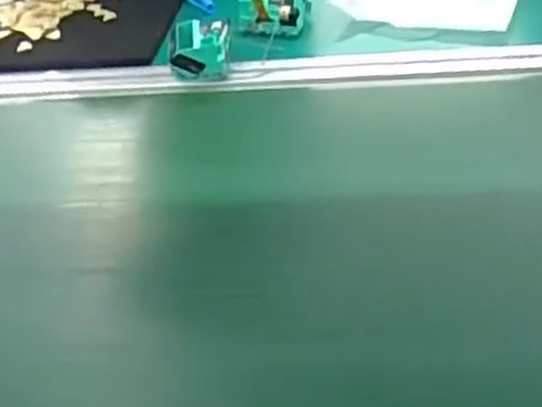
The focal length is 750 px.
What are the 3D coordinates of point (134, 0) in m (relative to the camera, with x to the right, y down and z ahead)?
(-0.168, -0.250, 0.934)

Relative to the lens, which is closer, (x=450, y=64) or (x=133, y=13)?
(x=450, y=64)

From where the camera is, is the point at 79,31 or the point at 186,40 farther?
the point at 79,31

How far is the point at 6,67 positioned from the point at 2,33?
70 millimetres

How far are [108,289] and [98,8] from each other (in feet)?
1.17

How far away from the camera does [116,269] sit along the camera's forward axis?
3.250ft

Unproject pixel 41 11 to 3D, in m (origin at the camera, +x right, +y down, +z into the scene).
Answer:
(-0.279, -0.234, 0.931)

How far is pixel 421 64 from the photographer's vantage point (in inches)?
30.68

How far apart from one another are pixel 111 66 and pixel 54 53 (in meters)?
0.08

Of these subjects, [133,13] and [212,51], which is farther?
[133,13]

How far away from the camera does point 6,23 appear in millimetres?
923

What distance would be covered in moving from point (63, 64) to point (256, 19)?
217mm

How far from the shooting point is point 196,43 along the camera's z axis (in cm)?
75.7

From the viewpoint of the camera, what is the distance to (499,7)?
0.81 meters

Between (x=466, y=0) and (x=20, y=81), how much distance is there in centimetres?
50.1

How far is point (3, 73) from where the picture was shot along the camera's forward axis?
2.789 ft

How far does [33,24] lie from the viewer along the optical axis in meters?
0.91

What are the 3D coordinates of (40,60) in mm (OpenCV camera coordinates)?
(-257, -160, 855)

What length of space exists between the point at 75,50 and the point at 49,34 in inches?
1.95

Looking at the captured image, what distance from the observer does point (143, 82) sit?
80.8 centimetres

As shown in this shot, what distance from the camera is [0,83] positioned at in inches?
33.12
